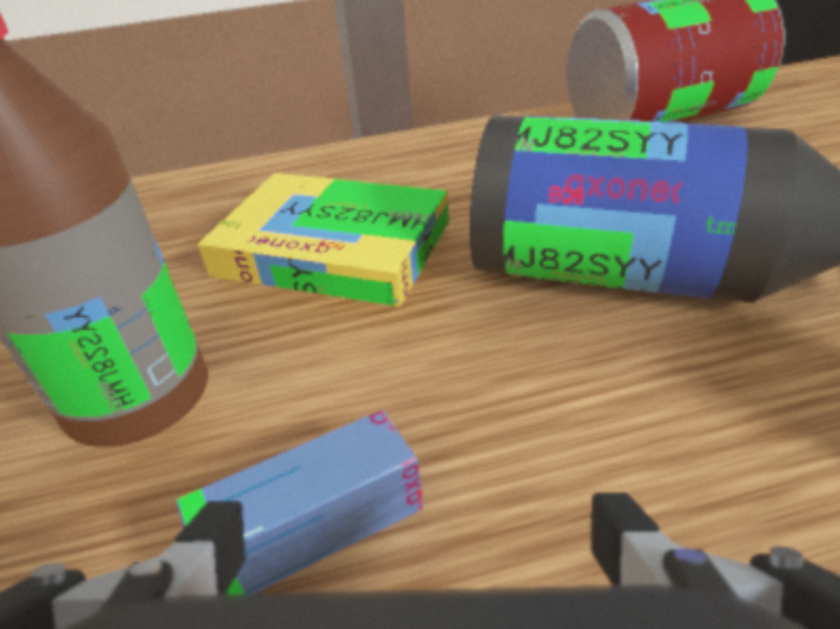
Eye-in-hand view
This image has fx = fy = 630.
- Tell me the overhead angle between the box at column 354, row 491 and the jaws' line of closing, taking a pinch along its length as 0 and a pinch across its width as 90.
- 27 degrees.
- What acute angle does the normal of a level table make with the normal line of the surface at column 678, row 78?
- 84 degrees.
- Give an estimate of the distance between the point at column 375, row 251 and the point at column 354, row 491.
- 137 mm.
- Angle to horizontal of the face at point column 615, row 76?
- 90 degrees.
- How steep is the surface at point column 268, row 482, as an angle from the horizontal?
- 0 degrees.
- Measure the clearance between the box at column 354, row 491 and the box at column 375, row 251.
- 88 mm.
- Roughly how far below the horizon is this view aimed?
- 38 degrees.
